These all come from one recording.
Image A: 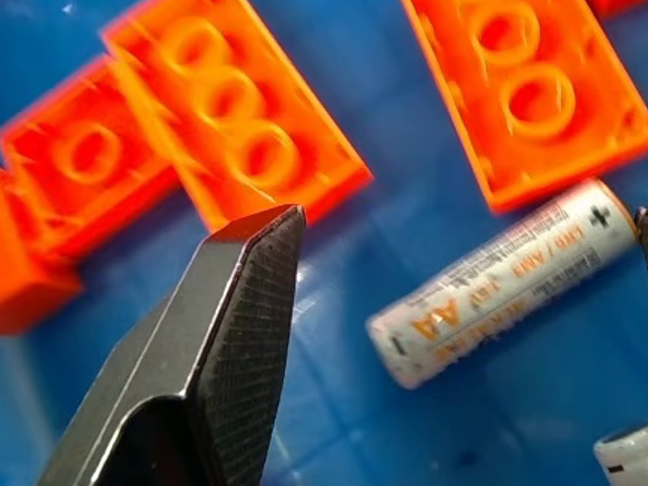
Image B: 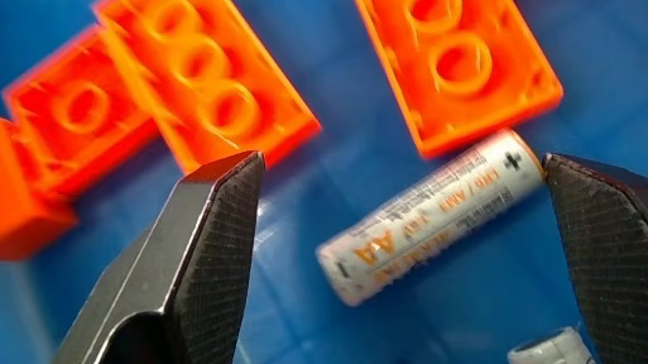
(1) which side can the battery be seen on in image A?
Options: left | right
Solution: right
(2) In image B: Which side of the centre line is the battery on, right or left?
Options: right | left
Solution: right
